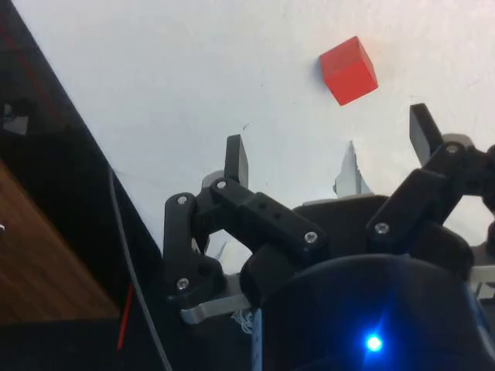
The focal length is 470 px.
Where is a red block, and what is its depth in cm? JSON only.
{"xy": [349, 70], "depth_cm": 53.5}
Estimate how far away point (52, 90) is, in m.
1.497
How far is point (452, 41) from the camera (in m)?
0.562
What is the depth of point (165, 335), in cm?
116.6
